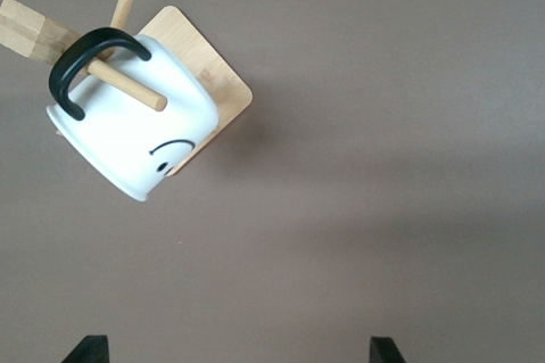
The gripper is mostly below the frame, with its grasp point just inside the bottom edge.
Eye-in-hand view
**Please estimate how far the cup at column 133, row 121 lies ahead of the gripper tips along its pointing axis.
A) 0.207 metres
B) 0.128 metres**
B

**Is the cup at column 133, row 121 located on the left relative to the gripper in this image?
A) Yes
B) No**
A

